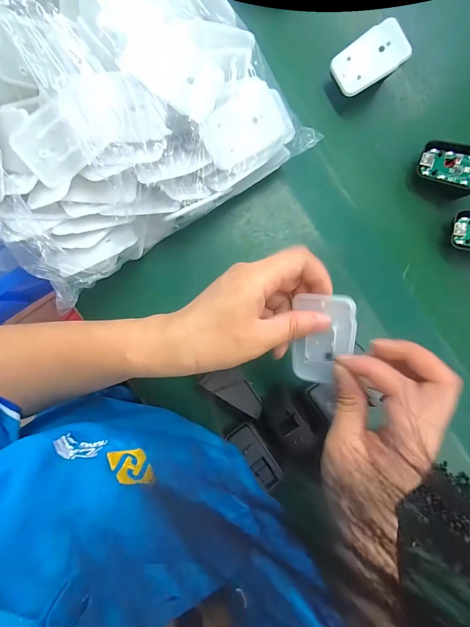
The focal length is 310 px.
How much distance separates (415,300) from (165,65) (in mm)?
323

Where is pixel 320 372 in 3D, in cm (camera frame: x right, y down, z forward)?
(6.5, 4.5, 23.7)

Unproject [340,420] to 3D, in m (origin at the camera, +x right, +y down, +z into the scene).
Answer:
(0.072, 0.073, 0.214)

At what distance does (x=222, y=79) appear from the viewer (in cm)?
24.5

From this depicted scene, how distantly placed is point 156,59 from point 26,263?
0.183 metres

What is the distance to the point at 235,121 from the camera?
0.258 m

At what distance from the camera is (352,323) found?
0.705 ft

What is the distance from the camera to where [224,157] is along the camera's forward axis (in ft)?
0.867

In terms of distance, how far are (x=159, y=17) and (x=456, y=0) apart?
1.600 ft

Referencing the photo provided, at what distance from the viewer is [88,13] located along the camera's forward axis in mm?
209

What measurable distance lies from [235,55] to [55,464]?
0.304m

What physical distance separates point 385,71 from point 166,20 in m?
0.212

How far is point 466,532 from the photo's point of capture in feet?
1.101

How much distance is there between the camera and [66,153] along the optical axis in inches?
9.31

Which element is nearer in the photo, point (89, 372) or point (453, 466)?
point (89, 372)

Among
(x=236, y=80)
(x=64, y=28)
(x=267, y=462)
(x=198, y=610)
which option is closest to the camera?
(x=198, y=610)

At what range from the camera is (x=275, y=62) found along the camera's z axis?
329mm

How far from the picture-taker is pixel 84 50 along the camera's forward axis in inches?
8.26

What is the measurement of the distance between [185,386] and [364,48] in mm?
380

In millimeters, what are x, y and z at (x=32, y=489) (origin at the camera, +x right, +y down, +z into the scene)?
(-93, 80, 144)

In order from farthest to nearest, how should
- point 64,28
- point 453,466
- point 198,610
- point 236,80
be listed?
point 453,466, point 236,80, point 64,28, point 198,610

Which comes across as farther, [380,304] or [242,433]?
[380,304]
